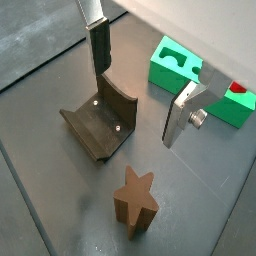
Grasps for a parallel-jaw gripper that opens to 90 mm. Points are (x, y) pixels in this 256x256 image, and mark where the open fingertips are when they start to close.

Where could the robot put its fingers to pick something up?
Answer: [[108, 195], [162, 214]]

